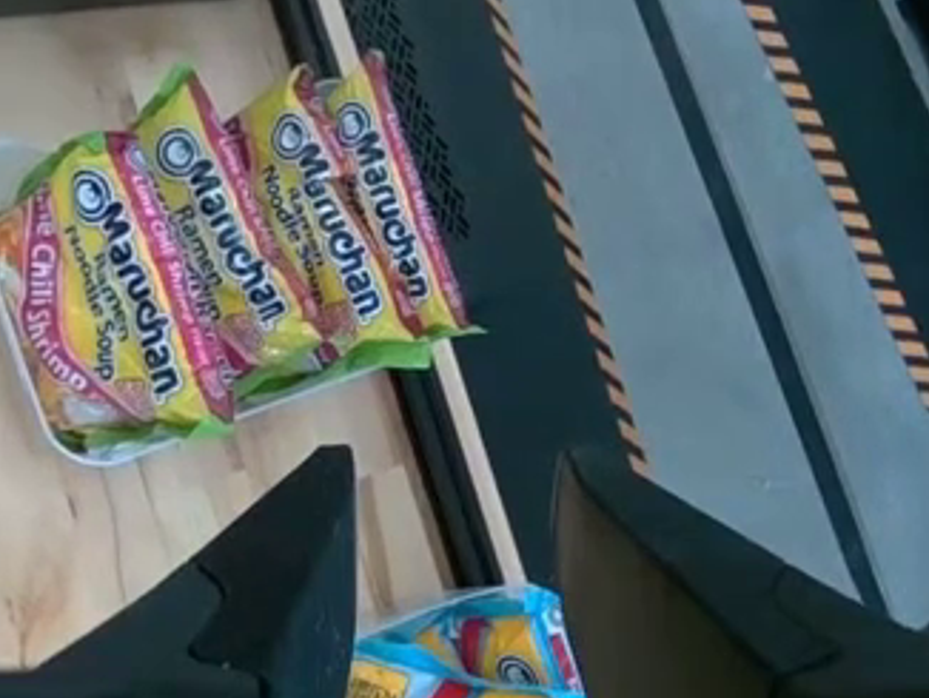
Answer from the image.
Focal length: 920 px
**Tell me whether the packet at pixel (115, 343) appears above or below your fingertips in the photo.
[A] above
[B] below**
A

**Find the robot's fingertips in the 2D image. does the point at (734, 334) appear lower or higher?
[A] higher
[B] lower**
A

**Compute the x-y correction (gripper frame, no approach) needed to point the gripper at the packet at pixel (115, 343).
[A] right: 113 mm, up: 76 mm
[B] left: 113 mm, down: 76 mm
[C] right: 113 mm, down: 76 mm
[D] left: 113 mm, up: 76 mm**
B

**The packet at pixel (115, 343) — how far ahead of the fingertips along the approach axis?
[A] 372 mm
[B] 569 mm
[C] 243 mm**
C

